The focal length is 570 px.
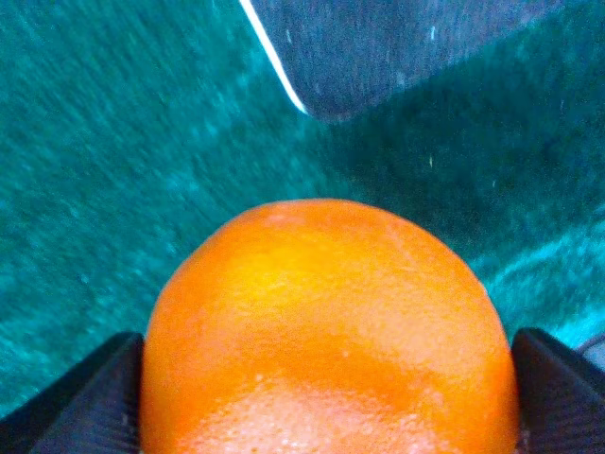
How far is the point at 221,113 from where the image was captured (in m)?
0.197

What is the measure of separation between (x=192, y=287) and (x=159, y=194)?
0.378 ft

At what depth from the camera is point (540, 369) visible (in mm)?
109

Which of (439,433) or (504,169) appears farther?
(504,169)

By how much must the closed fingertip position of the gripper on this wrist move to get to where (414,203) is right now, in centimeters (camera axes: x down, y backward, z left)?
(-4.0, -9.5, -3.7)

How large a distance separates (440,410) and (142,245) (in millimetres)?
156

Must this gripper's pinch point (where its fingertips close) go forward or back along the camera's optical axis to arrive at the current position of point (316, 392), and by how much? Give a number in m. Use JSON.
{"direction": "back", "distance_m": 0.033}

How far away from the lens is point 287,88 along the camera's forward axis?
0.551 ft

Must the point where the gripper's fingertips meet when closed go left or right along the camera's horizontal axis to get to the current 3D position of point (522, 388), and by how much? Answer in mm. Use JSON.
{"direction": "right", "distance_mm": 40}

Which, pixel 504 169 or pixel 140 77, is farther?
pixel 504 169

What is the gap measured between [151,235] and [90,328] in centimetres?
5.3

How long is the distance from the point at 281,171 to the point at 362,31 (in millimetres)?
64

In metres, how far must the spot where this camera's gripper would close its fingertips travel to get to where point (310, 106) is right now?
0.081

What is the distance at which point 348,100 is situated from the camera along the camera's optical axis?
16.9cm

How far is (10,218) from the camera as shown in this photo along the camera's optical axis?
0.214 m

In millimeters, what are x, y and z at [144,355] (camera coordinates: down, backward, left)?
(24, -113, 32)

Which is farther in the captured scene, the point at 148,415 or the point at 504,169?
the point at 504,169

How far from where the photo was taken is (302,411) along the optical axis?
0.091 metres

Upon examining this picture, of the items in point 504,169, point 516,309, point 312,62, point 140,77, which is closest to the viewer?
point 312,62

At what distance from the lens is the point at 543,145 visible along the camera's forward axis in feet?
0.688

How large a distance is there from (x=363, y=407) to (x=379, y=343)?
10mm

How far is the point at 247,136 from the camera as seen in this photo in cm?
20.2

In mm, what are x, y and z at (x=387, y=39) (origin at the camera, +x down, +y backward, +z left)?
(-53, -161, -22)

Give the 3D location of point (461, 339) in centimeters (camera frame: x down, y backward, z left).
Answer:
(1.8, -9.8, -2.6)

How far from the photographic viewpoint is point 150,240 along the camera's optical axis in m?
0.221

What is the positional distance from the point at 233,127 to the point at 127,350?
4.28 inches

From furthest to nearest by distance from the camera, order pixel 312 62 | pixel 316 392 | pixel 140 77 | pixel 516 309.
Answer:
pixel 516 309
pixel 140 77
pixel 312 62
pixel 316 392
